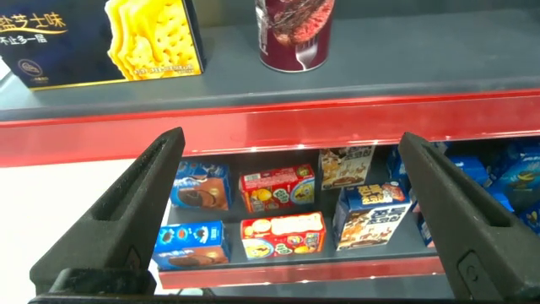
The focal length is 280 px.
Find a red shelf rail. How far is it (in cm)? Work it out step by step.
Location: (366, 121)
Endpoints: (268, 104), (271, 149)
Size in pixels = √((271 − 268)² + (149 − 104)²) = 45 px
Physical size ≈ 3.8 cm
Distance from the camera = focal length × physical size ÷ size in pixels = 280 × 3.8 ÷ 45 = 23.6 cm
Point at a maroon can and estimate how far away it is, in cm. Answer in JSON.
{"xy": [293, 20], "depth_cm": 21.3}
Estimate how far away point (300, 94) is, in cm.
22.6
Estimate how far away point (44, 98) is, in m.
0.238
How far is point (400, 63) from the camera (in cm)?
24.8
